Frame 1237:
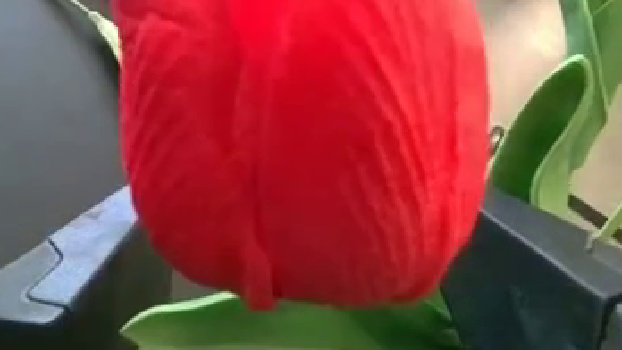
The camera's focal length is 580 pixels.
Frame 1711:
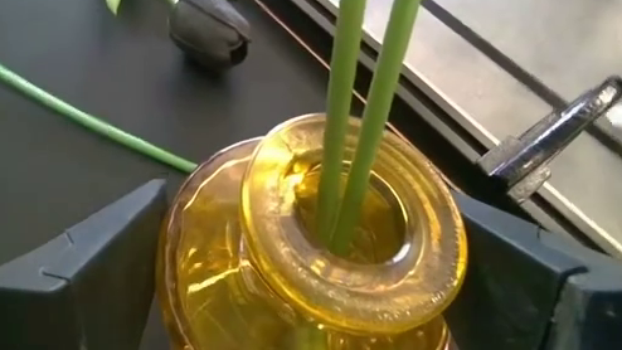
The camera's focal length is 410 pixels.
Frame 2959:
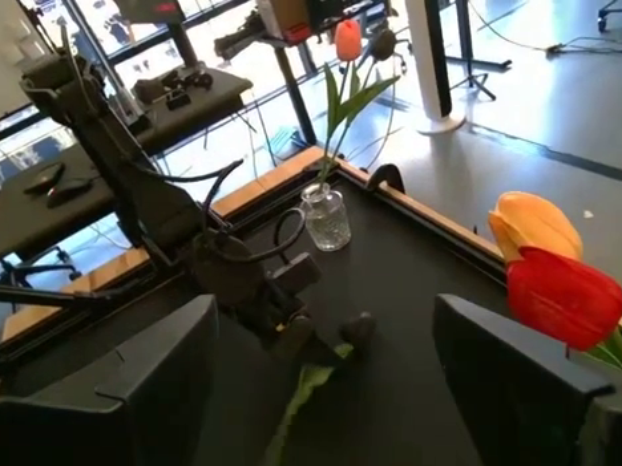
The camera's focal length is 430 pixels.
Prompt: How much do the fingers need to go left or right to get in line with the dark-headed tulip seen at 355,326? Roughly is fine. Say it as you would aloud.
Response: right sixty-three millimetres

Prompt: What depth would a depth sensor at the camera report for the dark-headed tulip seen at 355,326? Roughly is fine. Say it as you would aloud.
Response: five hundred twenty-two millimetres

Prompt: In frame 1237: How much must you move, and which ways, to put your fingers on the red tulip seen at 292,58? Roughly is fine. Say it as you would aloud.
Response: left seven millimetres, then up thirty-seven millimetres, then back thirty-six millimetres

